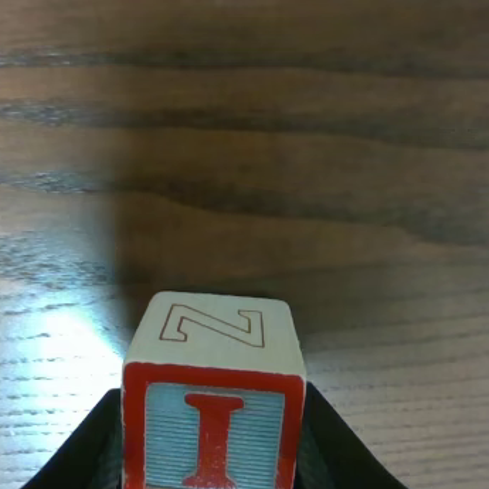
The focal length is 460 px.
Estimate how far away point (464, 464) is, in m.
0.117
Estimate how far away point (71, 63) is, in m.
0.090
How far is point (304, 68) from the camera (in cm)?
9.1
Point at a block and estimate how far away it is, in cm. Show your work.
Position in the image: (213, 394)
Endpoints: (123, 397), (302, 408)
Size in pixels = √((302 - 123)² + (408 - 397)²) = 179 px
True size ≈ 2.9 cm
Depth = focal length · true size / size in pixels = 460 · 2.9 / 179 = 7.5 cm
